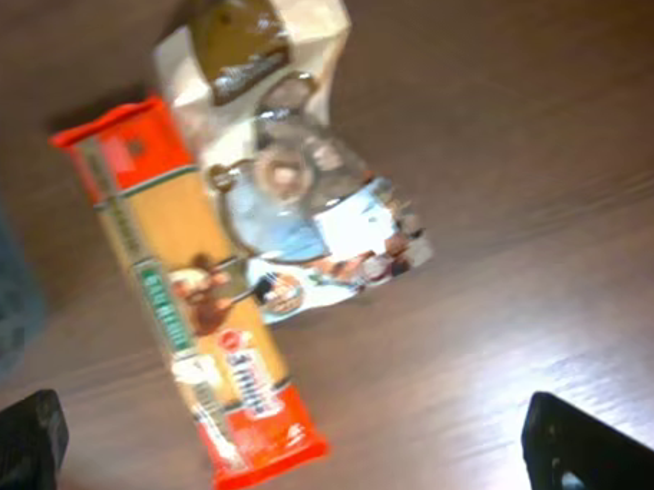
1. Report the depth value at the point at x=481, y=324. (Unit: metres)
Looks like 0.384 m.
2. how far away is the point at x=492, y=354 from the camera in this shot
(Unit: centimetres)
It's about 38.7 cm away.
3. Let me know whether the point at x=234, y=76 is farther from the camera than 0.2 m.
Yes.
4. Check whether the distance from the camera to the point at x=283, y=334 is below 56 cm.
Yes.
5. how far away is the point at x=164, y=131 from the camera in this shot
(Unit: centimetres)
34.0 cm, roughly.
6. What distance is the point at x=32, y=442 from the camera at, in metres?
The camera is 0.080 m from the point at x=32, y=442.
